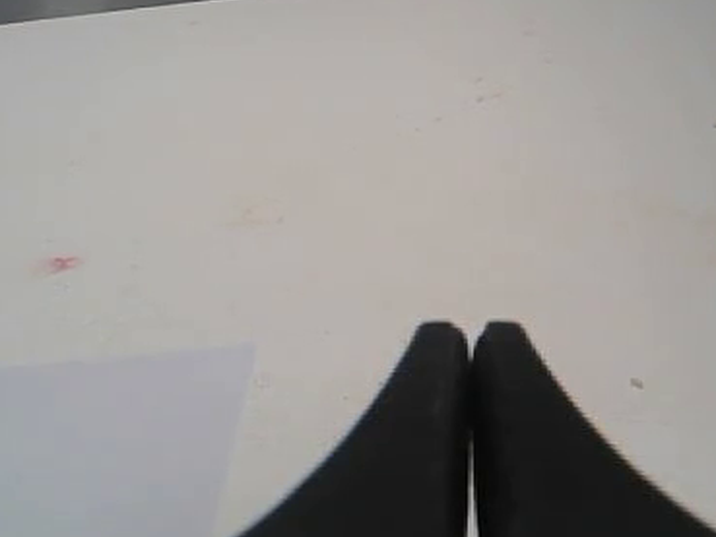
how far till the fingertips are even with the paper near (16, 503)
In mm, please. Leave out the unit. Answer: 172
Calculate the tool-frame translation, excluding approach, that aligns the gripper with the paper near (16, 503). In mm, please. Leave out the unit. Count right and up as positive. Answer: (-150, -146)
